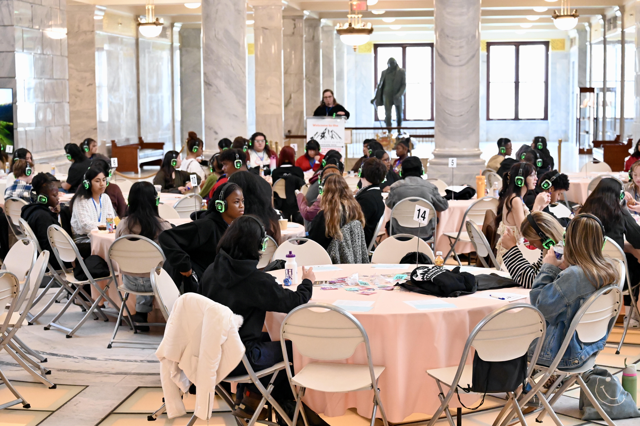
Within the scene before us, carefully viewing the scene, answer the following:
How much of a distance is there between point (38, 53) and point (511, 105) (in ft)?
70.7

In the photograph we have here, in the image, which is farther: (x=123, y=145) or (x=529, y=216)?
(x=123, y=145)

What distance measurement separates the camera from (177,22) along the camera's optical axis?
23.2 metres

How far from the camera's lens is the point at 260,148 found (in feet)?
37.4

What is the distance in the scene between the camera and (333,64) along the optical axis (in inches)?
936

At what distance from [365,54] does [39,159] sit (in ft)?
60.7

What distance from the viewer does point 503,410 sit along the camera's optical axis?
3.59 metres

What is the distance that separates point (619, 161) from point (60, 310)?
1362 centimetres

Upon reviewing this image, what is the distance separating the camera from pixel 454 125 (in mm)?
11336

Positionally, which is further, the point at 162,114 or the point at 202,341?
the point at 162,114

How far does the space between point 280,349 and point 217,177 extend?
4.90 m

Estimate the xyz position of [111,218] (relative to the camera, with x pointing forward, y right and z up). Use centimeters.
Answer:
(639, -180, -5)

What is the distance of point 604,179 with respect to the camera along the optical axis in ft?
17.9

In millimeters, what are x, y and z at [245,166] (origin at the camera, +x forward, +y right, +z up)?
(7477, -754, 468)

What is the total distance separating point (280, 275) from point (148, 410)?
1116mm

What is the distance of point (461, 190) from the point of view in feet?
28.2

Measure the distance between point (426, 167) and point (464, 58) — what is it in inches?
283

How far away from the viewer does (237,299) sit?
3633 mm

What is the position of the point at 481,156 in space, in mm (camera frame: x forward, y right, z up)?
(21469, 4675, 1624)

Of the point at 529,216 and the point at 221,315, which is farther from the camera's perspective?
the point at 529,216

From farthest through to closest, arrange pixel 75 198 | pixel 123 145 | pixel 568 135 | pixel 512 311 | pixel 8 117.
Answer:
pixel 568 135, pixel 123 145, pixel 8 117, pixel 75 198, pixel 512 311

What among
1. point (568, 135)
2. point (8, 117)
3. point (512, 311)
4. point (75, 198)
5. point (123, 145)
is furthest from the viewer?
point (568, 135)

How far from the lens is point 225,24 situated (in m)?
11.6
